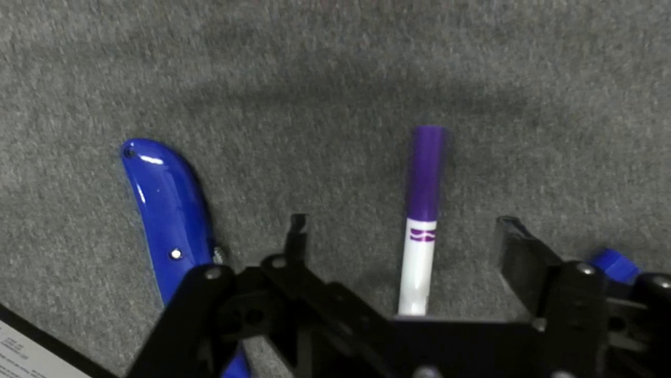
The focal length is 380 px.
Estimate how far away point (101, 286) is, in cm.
20.9
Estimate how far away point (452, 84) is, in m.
0.184
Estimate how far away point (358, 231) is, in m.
0.200
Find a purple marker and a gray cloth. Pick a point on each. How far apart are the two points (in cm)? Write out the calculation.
Purple marker: pixel (430, 134), depth ≈ 18.3 cm
Gray cloth: pixel (285, 88), depth ≈ 18.6 cm
Offset across the image ≈ 7.3 cm
Depth offset = 18.6 - 18.3 = 0.3 cm
Straight-line distance = sqrt(offset across the image^2 + depth offset^2) = sqrt(7.3^2 + 0.3^2) = 7.3 cm
